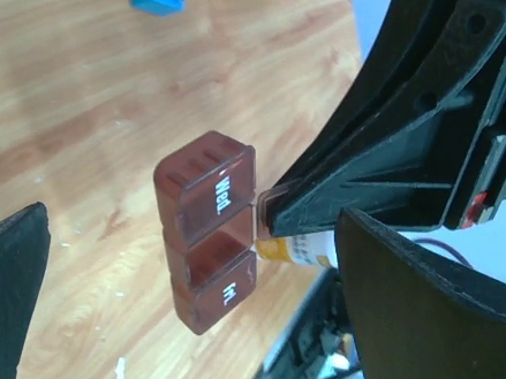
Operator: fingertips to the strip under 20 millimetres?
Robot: No
